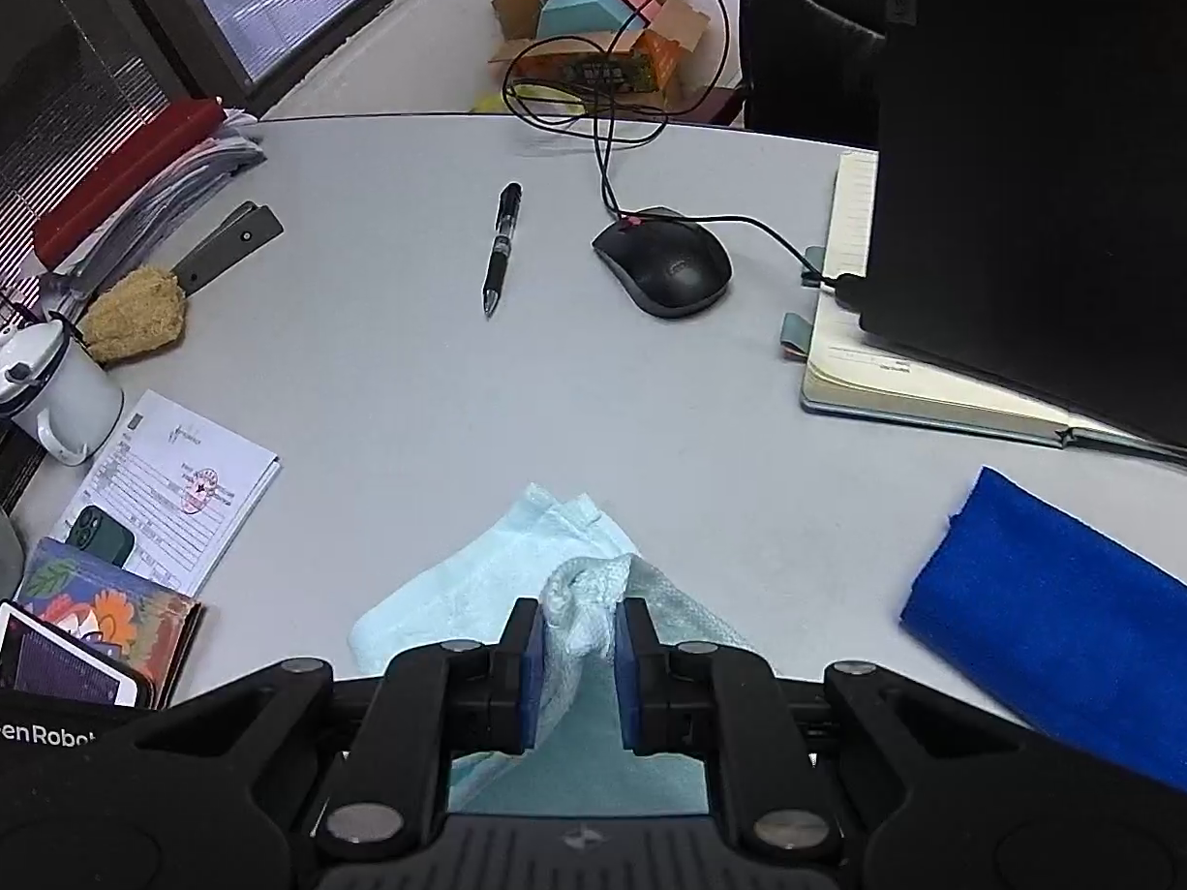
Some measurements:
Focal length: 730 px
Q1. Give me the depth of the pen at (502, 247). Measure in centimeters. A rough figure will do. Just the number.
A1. 50

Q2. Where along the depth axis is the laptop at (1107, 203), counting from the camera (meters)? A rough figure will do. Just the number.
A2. 0.21

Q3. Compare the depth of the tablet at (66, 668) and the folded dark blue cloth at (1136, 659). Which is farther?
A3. tablet

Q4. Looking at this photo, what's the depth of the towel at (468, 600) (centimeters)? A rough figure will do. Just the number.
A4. 36

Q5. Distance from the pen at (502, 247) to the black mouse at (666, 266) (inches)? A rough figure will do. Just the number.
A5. 5

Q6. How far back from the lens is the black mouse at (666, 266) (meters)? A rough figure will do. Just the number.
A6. 0.42

